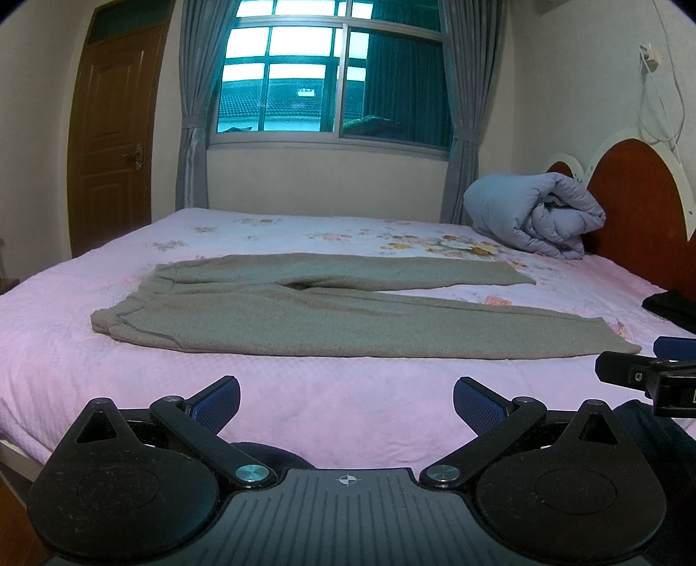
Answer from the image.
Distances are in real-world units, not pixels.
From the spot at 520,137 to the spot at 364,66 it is 1.12m.
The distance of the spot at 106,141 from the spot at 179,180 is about 0.74m.
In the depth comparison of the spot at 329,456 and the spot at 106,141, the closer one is the spot at 329,456.
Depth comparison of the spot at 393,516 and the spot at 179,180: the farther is the spot at 179,180.
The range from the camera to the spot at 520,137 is 1.75m.
